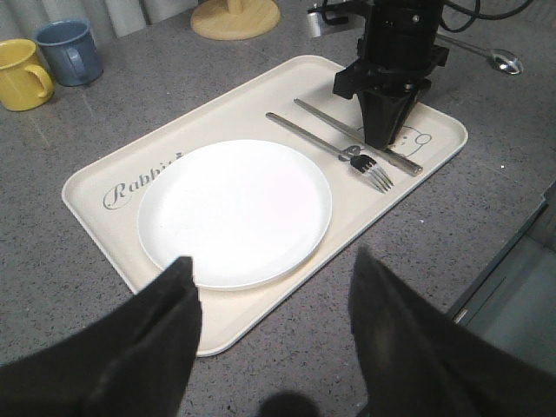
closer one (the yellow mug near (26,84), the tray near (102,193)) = The tray
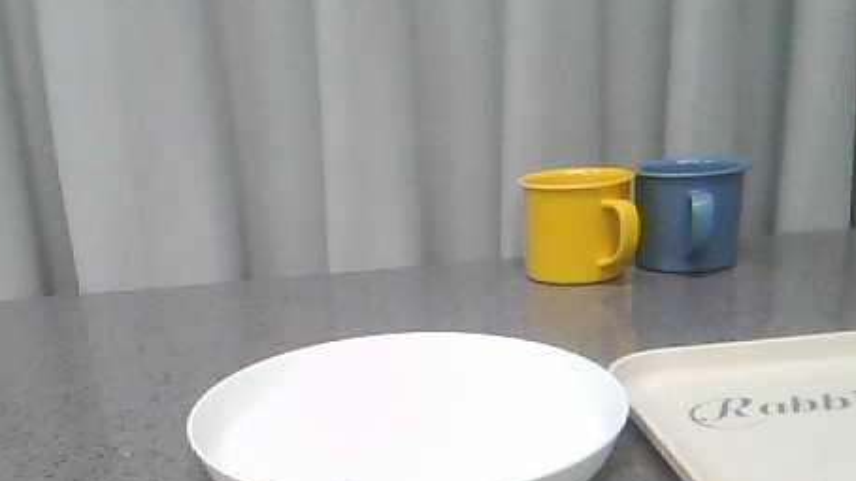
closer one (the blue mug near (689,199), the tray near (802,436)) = The tray
